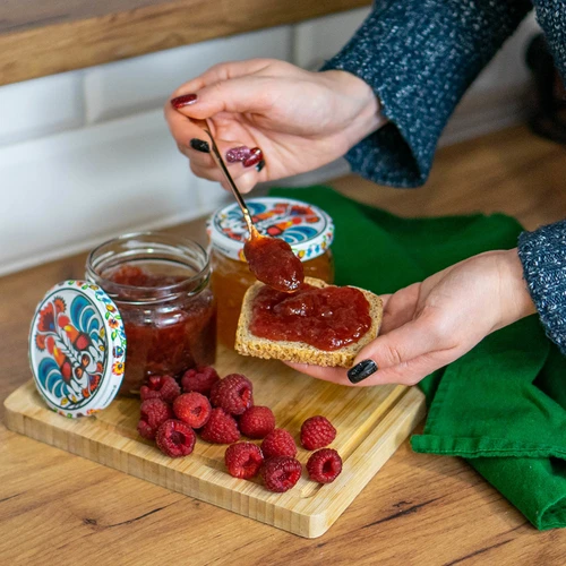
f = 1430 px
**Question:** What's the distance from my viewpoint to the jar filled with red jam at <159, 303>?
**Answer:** 884 millimeters

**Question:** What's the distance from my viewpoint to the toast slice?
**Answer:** 870 millimeters

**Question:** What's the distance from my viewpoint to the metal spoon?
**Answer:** 898 millimeters

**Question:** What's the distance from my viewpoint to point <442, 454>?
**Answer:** 864 millimeters

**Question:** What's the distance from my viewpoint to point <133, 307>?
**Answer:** 885 millimeters

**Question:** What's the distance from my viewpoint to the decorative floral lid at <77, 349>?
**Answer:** 868 millimeters

